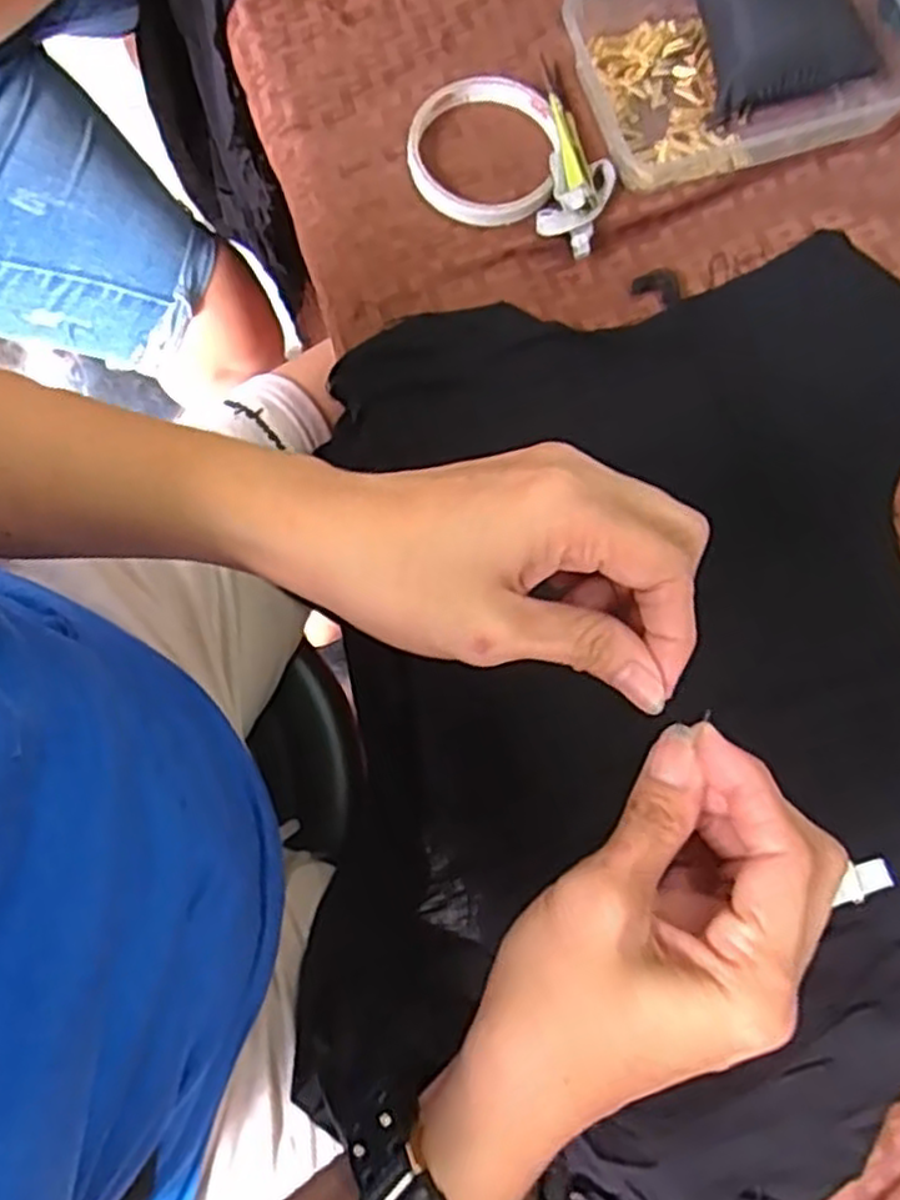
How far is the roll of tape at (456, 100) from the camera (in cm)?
45.2
